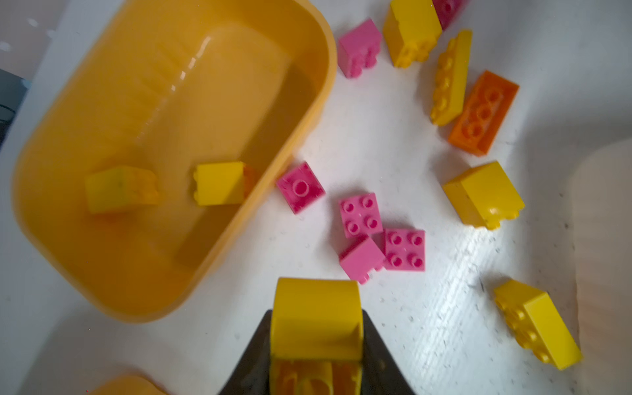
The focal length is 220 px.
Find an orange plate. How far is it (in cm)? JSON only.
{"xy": [488, 103], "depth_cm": 19.1}
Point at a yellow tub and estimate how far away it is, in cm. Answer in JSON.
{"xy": [202, 81], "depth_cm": 22.1}
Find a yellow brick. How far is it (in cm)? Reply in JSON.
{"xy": [448, 97], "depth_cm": 17.8}
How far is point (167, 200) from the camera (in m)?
0.215
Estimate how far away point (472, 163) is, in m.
0.201
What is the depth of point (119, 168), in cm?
18.9
